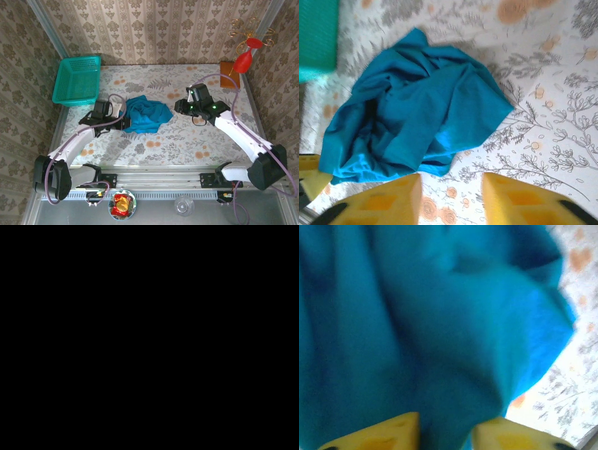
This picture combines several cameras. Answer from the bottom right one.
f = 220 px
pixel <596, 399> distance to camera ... 13.7 inches.
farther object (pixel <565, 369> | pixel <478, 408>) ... Pixel <565, 369>.
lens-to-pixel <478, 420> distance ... 3.2 inches.
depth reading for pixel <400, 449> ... 2.4 inches.
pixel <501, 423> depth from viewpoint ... 3.0 inches.
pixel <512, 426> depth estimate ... 3.0 inches.
